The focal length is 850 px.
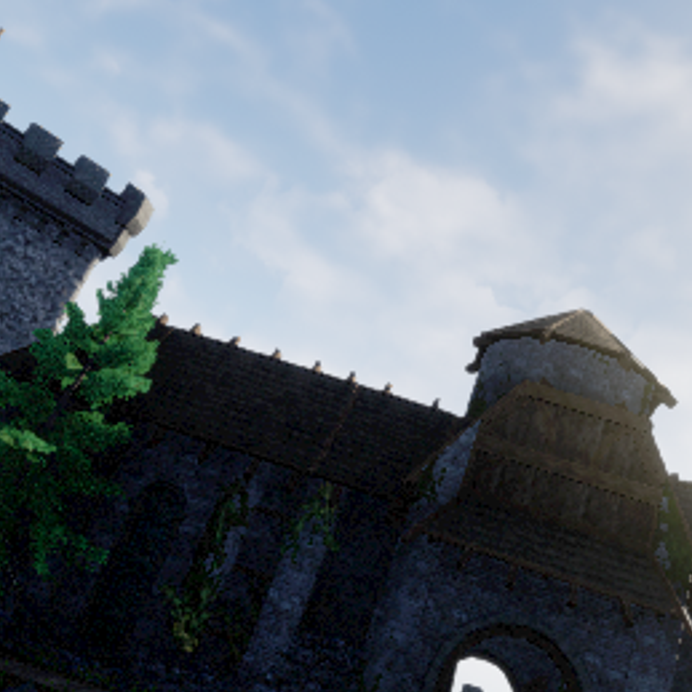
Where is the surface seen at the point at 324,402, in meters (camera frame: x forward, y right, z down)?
(24.94, -0.44, 1.54)

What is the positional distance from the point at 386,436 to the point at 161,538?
6.27 meters

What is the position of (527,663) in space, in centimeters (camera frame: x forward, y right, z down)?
(2902, 622, 1049)

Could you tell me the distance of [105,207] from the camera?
42054 mm

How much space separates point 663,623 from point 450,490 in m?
5.40

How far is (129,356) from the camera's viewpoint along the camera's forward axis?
21.6 meters

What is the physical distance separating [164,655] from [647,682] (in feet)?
36.6

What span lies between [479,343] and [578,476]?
23.4ft

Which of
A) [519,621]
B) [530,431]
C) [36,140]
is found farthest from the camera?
[36,140]

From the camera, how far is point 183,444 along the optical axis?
78.3 feet

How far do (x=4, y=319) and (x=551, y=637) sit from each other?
2960cm

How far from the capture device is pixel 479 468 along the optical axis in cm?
1994

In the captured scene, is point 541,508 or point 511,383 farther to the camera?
point 511,383

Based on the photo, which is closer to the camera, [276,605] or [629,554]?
[629,554]

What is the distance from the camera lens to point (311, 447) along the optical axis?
76.9ft

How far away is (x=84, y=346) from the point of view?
21.9 meters

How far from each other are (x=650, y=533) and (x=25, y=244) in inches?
1227

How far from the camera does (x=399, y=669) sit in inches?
728

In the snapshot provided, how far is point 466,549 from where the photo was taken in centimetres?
1853

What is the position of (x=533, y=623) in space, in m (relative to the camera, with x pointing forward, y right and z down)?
(18.36, 4.06, 5.84)

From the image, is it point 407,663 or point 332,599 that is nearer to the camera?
point 407,663

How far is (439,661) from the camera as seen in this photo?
60.0 ft

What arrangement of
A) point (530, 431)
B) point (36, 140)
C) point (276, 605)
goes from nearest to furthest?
1. point (530, 431)
2. point (276, 605)
3. point (36, 140)
